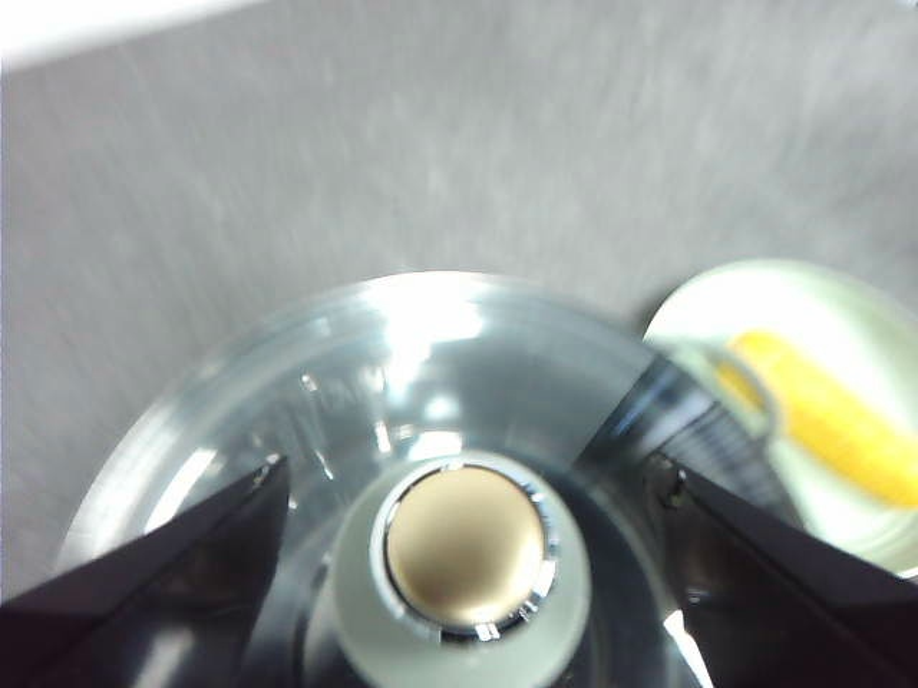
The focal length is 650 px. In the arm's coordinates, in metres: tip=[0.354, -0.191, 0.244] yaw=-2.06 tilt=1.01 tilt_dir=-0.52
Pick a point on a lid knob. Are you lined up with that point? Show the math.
Lid knob: at (466, 548)
Spot straight below the gripper: (464, 535)
Error right in the image ≈ 0.001 m
Error up in the image ≈ -0.003 m
Image right, in the arm's axes = (cos(yaw), sin(yaw)) = (cos(-2.06), sin(-2.06)) = (-0.470, -0.883)
Image up, in the arm's axes = (-sin(yaw), cos(yaw)) = (0.883, -0.470)
Move = error right × image right + error up × image up = 0.001 × (-0.470, -0.883) + (-0.003) × (0.883, -0.470) = (-0.003, 0.001) m
Goal = tip + move = (0.354, -0.191) + (-0.003, 0.001) = (0.351, -0.190) m
Length of the move = √((-0.003)² + 0.001²) = 0.003 m
Lined up (within 0.02 m)? 0.003 < 0.02, so yes
